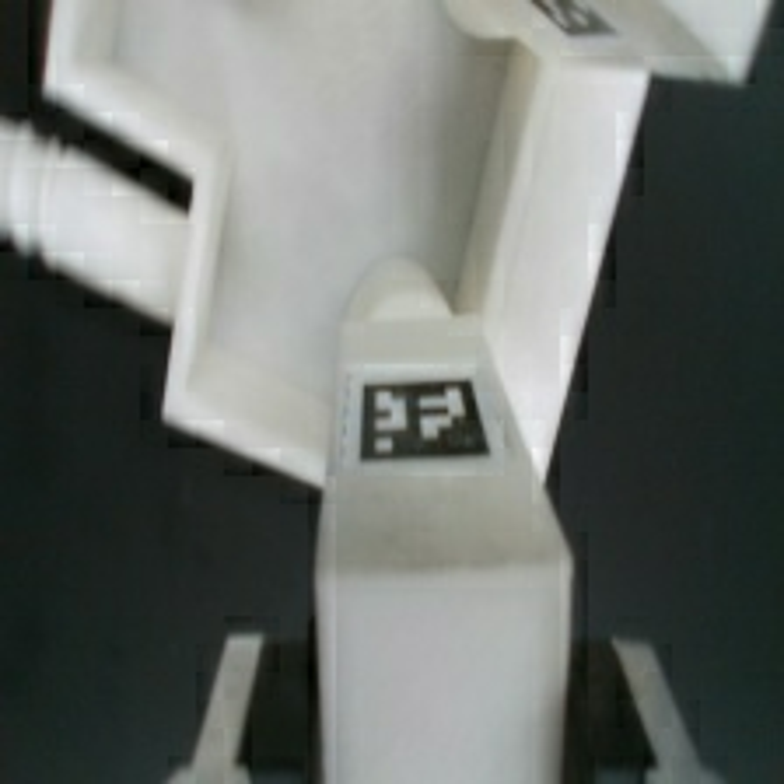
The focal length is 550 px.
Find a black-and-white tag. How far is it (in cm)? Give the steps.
Pixel: (442, 421)
Endpoints: (360, 423), (479, 418)
Apparent span = √((479 - 360)² + (423 - 418)²) = 119 px
Physical span ≈ 1.8 cm
Distance from the camera = focal length · physical span / apparent span = 550 · 1.8 / 119 = 8.3 cm
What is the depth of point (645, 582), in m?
0.182
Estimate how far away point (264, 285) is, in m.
0.148
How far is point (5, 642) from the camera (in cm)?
15.8
